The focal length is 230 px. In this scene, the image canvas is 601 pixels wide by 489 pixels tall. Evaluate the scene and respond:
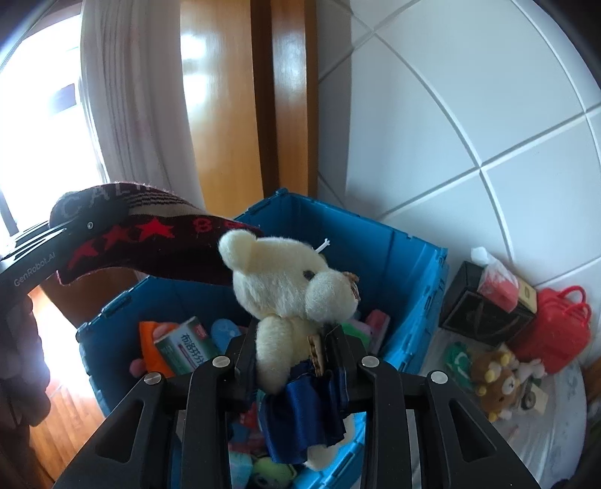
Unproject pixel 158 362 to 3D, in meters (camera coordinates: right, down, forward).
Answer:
(-0.220, 0.168, 0.295)

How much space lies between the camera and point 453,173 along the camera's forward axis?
0.450m

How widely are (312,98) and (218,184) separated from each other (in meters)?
0.413

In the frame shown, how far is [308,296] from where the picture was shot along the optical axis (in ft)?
0.310

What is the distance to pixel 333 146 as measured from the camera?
59.5 centimetres

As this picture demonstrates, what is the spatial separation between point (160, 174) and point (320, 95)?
1040mm

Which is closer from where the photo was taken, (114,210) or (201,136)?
(114,210)

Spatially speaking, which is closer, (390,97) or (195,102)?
(390,97)

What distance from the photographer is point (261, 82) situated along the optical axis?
0.444 metres

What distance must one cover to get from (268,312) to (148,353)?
33.6cm

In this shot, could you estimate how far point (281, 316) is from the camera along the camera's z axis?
0.317ft

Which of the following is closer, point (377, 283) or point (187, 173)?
point (377, 283)

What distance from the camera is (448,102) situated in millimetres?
355

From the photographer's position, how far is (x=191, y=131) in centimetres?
63.0

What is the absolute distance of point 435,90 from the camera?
1.163 ft

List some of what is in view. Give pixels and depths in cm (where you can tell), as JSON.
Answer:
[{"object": "red case", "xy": [556, 331]}, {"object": "green box", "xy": [184, 346], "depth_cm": 31.2}, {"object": "cream teddy bear", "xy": [289, 286], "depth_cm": 9.6}]

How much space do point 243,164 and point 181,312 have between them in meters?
0.429

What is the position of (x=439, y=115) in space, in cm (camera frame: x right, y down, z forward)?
(33.7, -33.1, 38.7)
